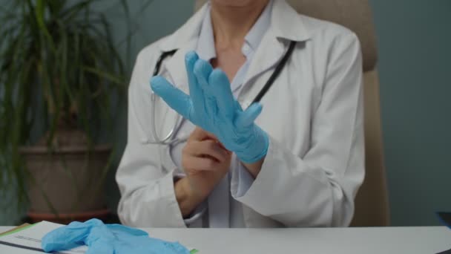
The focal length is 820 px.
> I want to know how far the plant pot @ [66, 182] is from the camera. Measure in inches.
roughly 92.6 in
